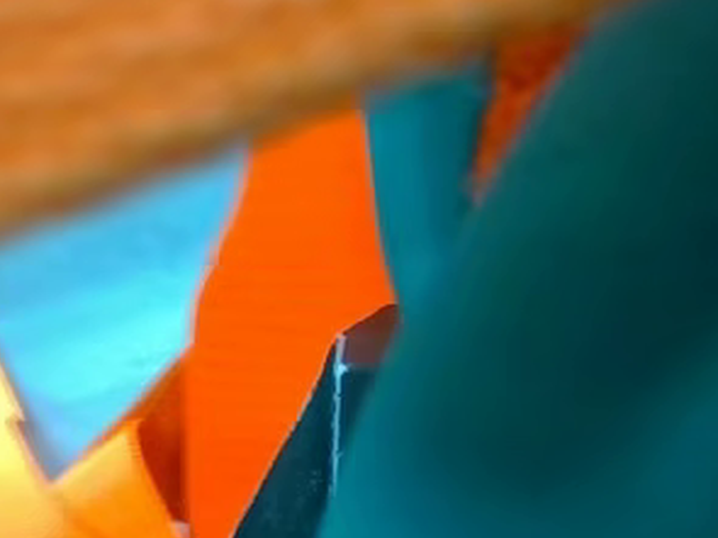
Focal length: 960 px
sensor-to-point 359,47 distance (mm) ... 45
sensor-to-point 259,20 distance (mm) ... 45
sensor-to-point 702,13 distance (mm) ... 49
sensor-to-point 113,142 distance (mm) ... 47
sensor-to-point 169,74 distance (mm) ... 46
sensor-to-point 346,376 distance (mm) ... 76
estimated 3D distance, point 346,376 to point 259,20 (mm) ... 37
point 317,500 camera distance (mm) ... 70
